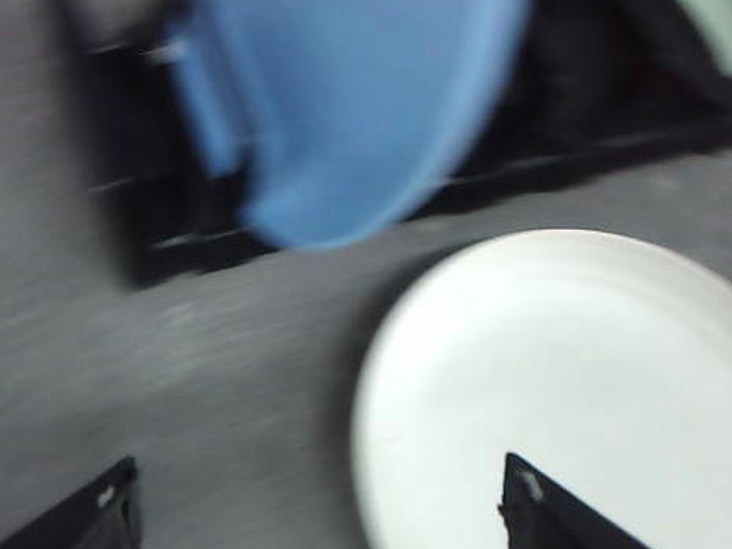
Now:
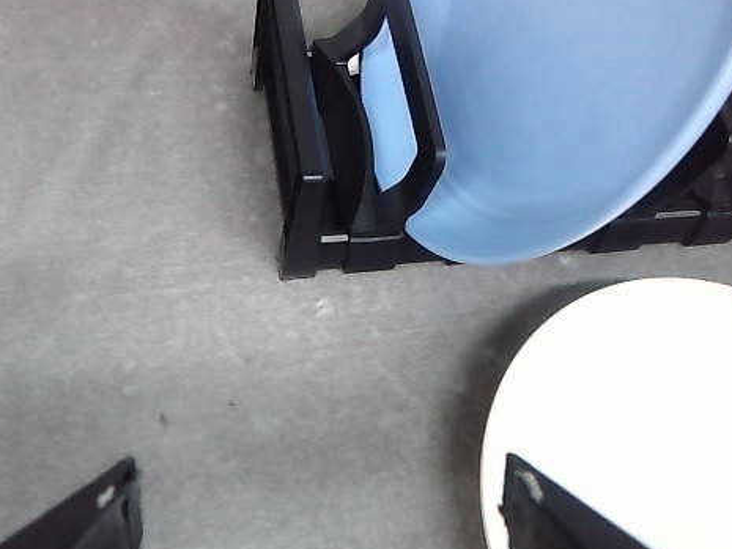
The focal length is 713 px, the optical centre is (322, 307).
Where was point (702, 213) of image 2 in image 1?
[554, 157]
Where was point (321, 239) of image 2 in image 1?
[158, 245]
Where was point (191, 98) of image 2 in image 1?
[1, 111]
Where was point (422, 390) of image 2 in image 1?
[297, 384]
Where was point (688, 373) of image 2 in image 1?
[561, 318]
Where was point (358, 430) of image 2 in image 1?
[234, 439]
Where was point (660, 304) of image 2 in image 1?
[522, 254]
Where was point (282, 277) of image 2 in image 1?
[130, 290]
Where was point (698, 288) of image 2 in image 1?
[556, 232]
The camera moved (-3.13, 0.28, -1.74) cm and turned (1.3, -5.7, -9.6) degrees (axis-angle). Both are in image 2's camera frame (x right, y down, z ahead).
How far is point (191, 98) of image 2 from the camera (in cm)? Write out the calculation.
Same point in image 1: (1, 111)
Lens distortion: small
Corrected for the turn = (1, 111) rotated by (-1.3, 5.7, 9.6) degrees = (118, 92)
Shift in x = 118 − 191 = -73 px
Pixels from centre = 118 − 322 = -204 px
Depth = (focal length × move right − pixels from centre × move ahead) / shift = (713 × (-3.13) − (-204) × (-1.74)) / (-73) = (-2231.69 − 354.96) / (-73) = -2586.65 / (-73) = 35.4 cm
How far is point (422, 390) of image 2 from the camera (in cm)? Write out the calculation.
Same point in image 1: (297, 384)
Lens distortion: small
Corrected for the turn = (297, 384) rotated by (-1.3, 5.7, 9.6) degrees = (354, 401)
Shift in x = 354 − 422 = -68 px
Pixels from centre = 354 − 322 = 32 px
Depth = (focal length × move right − pixels from centre × move ahead) / shift = (713 × (-3.13) − 32 × (-1.74)) / (-68) = (-2231.69 − (-55.68)) / (-68) = -2176.01 / (-68) = 32.0 cm
